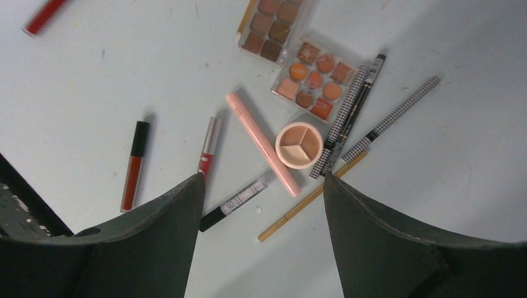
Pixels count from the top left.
For the red gloss tube at <214, 123> to get to the round compact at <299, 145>, it must be dragged across the image to the right.
In the image, the sideways direction away from the makeup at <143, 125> for the gripper is right.
The pale pink tube at <262, 143>, compared to the makeup, appears on the right side in the image.
